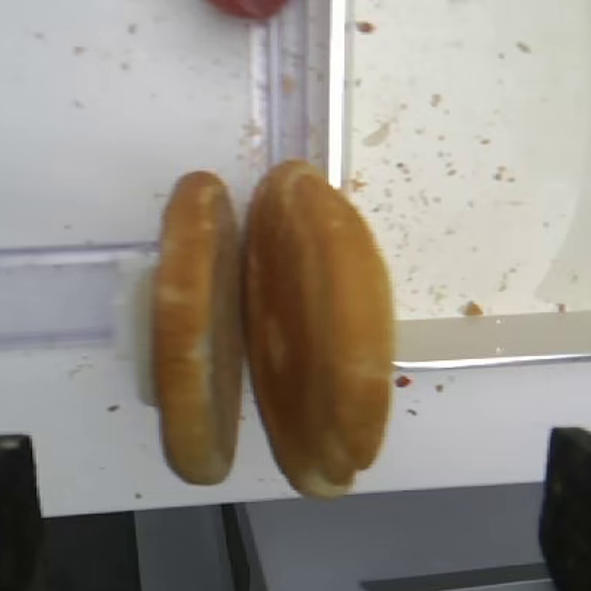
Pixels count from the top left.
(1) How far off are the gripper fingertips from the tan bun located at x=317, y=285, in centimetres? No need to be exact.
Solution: 6 cm
